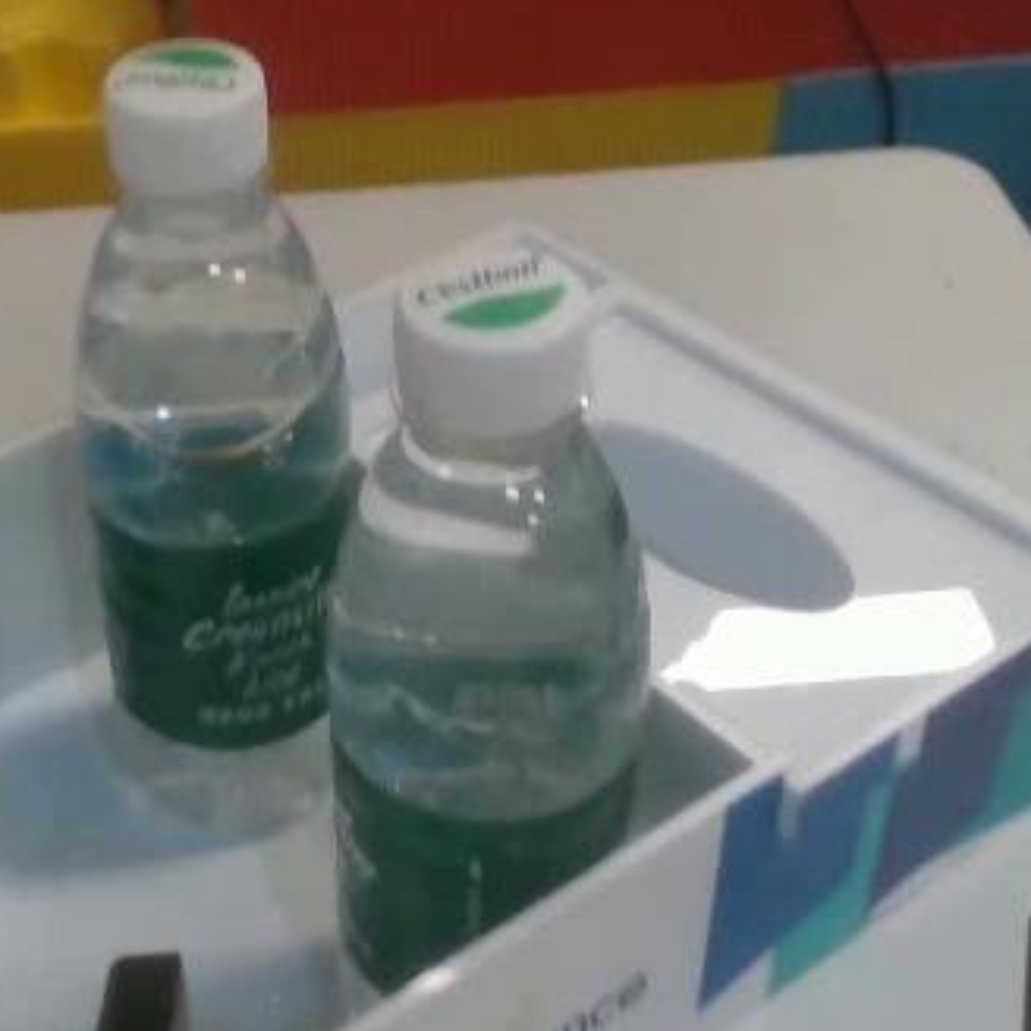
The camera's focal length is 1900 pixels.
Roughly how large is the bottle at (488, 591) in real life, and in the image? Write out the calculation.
Real span: about 12.6 cm
Opposite edges: (488, 253), (488, 928)
Span in the image = 928 - 253 = 675 px
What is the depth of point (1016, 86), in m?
0.99
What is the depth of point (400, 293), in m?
0.31
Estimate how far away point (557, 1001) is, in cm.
36.7
